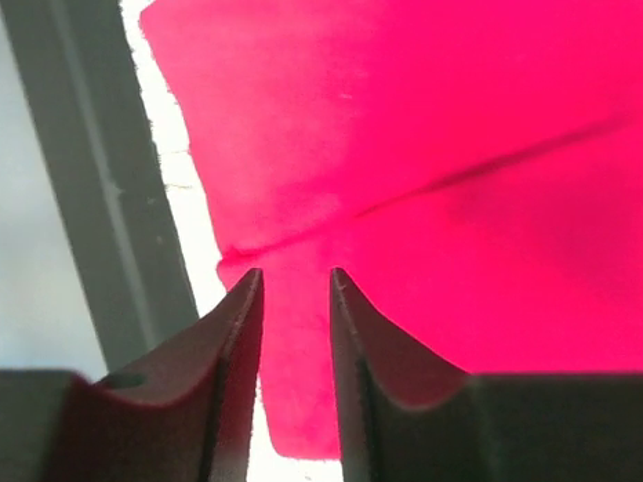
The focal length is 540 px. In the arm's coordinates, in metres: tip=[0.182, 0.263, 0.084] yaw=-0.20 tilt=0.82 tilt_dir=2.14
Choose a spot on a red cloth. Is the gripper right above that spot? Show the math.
Red cloth: pixel (457, 87)
Going straight down, the gripper lands at: (409, 215)
Error right in the picture ≈ 0.015 m
Error up in the picture ≈ 0.048 m
Picture right, in the arm's axes = (cos(yaw), sin(yaw)) = (cos(-0.20), sin(-0.20)) = (0.980, -0.199)
Picture up, in the arm's axes = (-sin(yaw), cos(yaw)) = (0.199, 0.980)
Move = error right · picture right + error up · picture up = 0.015 · (0.980, -0.199) + 0.048 · (0.199, 0.980) = (0.024, 0.044) m
New position = tip + move = (0.182, 0.263) + (0.024, 0.044) = (0.206, 0.307) m
Length of the move = √(0.024² + 0.044²) = 0.050 m
Lined up (within 0.02 m)? 0.050 ≥ 0.02, so no
